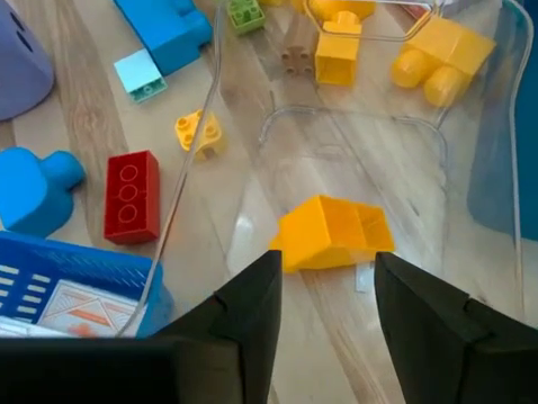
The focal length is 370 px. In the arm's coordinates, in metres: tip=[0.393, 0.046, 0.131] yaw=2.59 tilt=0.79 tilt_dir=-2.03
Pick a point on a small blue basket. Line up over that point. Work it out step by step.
Small blue basket: at (20, 265)
Spot straight below the gripper: (330, 323)
Error right in the image ≈ -0.194 m
Error up in the image ≈ 0.031 m
Image right, in the arm's axes = (cos(yaw), sin(yaw)) = (cos(2.59), sin(2.59)) = (-0.852, 0.524)
Image up, in the arm's axes = (-sin(yaw), cos(yaw)) = (-0.524, -0.852)
Move = error right × image right + error up × image up = -0.194 × (-0.852, 0.524) + 0.031 × (-0.524, -0.852) = (0.149, -0.128) m
Goal = tip + move = (0.393, 0.046) + (0.149, -0.128) = (0.542, -0.082) m
Distance to move = √(0.149² + (-0.128)²) = 0.196 m
Lined up before moving (within 0.02 m)? 0.196 ≥ 0.02, so no
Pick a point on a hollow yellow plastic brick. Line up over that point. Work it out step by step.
Hollow yellow plastic brick: at (333, 235)
Spot straight below the gripper: (330, 323)
Error right in the image ≈ 0.003 m
Error up in the image ≈ 0.039 m
Image right, in the arm's axes = (cos(yaw), sin(yaw)) = (cos(2.59), sin(2.59)) = (-0.852, 0.524)
Image up, in the arm's axes = (-sin(yaw), cos(yaw)) = (-0.524, -0.852)
Move = error right × image right + error up × image up = 0.003 × (-0.852, 0.524) + 0.039 × (-0.524, -0.852) = (-0.023, -0.032) m
Goal = tip + move = (0.393, 0.046) + (-0.023, -0.032) = (0.370, 0.014) m
Distance to move = √((-0.023)² + (-0.032)²) = 0.039 m
Lined up before moving (within 0.02 m)? 0.039 ≥ 0.02, so no
